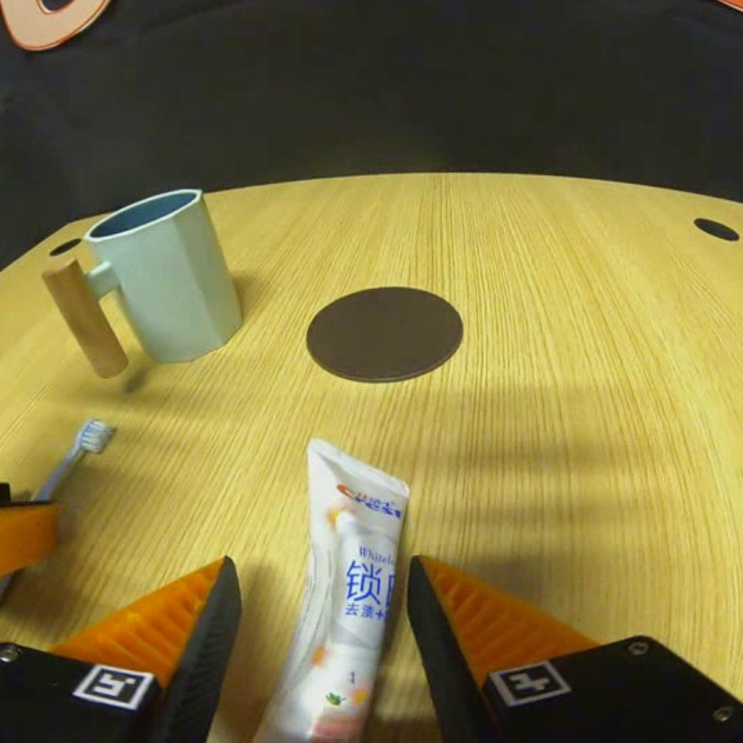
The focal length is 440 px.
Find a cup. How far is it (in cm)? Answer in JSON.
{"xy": [155, 240], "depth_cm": 21.1}
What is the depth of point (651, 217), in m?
0.313
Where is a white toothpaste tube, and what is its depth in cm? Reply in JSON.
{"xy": [333, 620], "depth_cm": 11.5}
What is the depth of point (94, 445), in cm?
22.5
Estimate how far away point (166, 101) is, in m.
0.447
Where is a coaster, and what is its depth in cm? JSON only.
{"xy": [383, 334], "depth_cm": 25.3}
